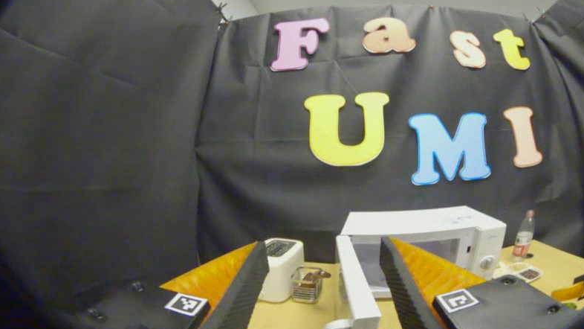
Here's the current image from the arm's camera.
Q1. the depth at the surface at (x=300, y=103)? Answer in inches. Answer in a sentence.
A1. The surface at (x=300, y=103) sits 39.2in from the camera.

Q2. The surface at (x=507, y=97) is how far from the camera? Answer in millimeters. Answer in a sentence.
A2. The estimated depth of the surface at (x=507, y=97) from the camera is 729mm.

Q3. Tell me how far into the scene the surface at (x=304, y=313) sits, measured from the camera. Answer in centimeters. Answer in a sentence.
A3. Relative to the camera, the surface at (x=304, y=313) sits at a depth of 54.6cm.

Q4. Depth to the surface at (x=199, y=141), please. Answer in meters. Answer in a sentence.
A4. The surface at (x=199, y=141) appears at a camera distance of 1.048m.

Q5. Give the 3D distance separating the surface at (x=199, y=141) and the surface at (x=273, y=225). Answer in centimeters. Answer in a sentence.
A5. The estimated distance from the surface at (x=273, y=225) to the surface at (x=199, y=141) is 54.1cm.

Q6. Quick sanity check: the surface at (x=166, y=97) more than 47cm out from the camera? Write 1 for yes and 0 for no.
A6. 1

